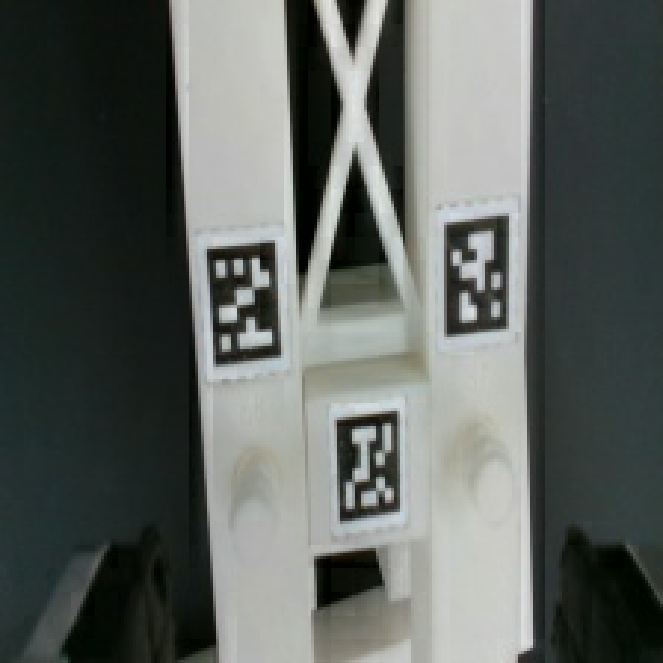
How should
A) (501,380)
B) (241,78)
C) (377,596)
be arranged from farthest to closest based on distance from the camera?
(377,596)
(501,380)
(241,78)

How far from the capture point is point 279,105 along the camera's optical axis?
13.0 cm

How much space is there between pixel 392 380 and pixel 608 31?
17.6 centimetres

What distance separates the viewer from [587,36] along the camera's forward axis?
9.27 inches

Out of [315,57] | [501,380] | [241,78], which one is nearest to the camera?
[241,78]

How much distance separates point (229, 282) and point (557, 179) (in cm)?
18.6

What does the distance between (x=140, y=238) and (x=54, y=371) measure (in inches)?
2.30

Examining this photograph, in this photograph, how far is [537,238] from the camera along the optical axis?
249 millimetres

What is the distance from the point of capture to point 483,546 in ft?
0.506

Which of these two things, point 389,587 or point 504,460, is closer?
point 504,460

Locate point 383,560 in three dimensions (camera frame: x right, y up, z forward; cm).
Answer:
(2.5, -6.9, 24.3)

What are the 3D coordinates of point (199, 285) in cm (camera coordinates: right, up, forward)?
(-3.9, 0.7, 13.5)

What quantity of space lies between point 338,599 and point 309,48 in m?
0.166

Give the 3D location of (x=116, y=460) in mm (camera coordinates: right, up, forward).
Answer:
(-114, -39, 244)

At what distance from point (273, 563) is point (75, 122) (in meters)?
0.154

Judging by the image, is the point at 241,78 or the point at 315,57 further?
the point at 315,57

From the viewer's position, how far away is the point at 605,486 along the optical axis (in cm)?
27.6

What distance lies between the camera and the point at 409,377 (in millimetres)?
147

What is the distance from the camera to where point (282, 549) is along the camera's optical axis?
0.485 ft

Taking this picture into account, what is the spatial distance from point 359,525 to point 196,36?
95 mm

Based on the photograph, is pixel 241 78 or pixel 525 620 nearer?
pixel 241 78

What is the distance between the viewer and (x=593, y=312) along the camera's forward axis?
0.259 m

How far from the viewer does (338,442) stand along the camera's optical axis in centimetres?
14.7
